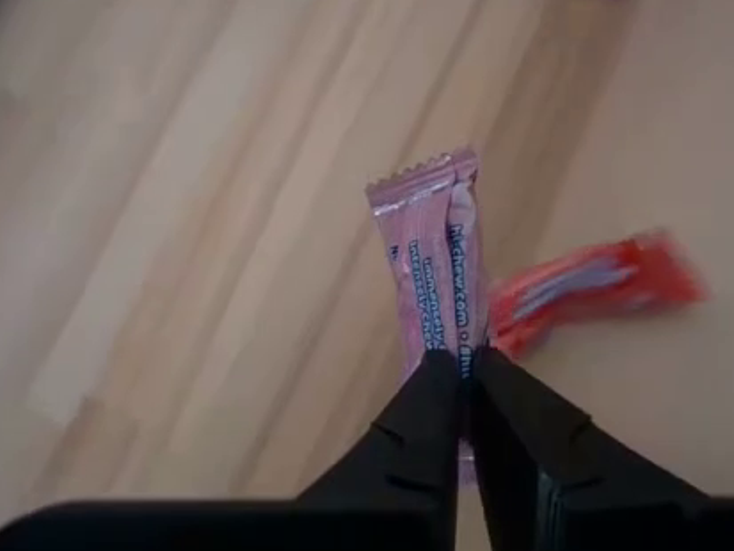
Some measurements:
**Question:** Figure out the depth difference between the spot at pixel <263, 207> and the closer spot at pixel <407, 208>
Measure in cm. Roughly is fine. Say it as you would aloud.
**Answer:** Eight centimetres.

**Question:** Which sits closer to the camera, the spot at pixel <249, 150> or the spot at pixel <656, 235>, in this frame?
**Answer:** The spot at pixel <656, 235>.

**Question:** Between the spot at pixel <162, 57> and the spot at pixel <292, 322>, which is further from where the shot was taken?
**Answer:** The spot at pixel <162, 57>.

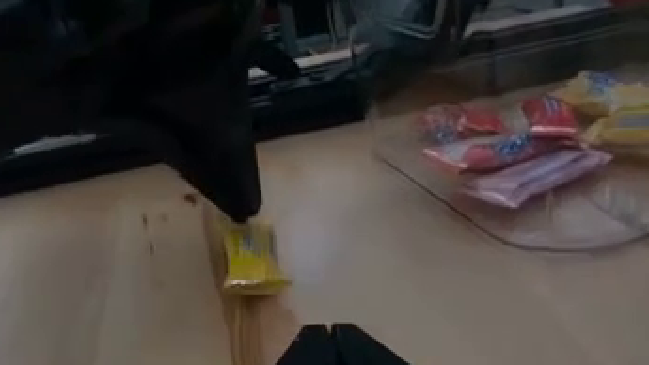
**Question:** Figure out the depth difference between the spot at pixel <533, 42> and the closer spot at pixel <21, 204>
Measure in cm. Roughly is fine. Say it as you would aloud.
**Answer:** Six centimetres.

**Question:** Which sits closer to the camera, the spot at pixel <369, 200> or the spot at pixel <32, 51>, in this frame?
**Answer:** The spot at pixel <32, 51>.

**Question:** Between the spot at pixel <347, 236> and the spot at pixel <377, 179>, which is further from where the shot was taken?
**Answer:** The spot at pixel <377, 179>.

